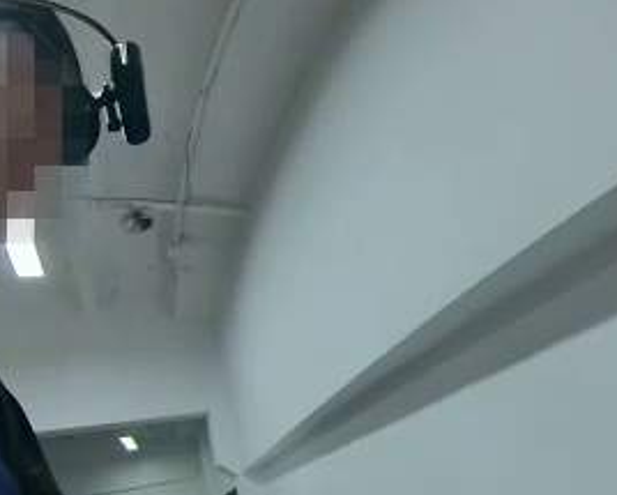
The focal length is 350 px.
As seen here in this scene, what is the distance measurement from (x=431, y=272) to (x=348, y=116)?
753 mm

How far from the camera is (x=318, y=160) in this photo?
1443 millimetres

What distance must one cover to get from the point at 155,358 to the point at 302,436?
2.00 meters

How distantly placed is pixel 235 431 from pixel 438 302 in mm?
2551

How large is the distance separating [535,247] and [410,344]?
419mm

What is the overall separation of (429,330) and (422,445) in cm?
39.7

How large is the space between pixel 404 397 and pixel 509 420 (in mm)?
414

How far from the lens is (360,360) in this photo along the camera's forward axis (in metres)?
0.95

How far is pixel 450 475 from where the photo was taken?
2.441ft

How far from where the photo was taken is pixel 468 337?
2.543 feet

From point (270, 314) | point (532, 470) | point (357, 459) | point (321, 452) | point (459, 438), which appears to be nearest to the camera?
point (532, 470)

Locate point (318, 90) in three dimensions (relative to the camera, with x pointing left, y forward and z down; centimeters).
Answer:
(-1.1, 161.4, -67.2)

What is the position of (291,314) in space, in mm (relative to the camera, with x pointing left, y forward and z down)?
(78, 1512, 270)

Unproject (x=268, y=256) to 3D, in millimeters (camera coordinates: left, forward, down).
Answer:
(202, 1918, 44)

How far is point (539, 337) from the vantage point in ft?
1.93

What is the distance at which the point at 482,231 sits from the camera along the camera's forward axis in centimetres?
60.9

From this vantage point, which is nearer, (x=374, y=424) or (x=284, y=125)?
(x=374, y=424)

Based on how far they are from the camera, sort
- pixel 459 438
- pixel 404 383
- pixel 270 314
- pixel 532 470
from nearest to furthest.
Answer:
pixel 532 470 < pixel 459 438 < pixel 404 383 < pixel 270 314

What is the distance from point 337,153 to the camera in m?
1.29

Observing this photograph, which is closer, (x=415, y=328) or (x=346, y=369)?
(x=415, y=328)

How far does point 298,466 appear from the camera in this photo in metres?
1.80

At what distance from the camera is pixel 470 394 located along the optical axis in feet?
2.41
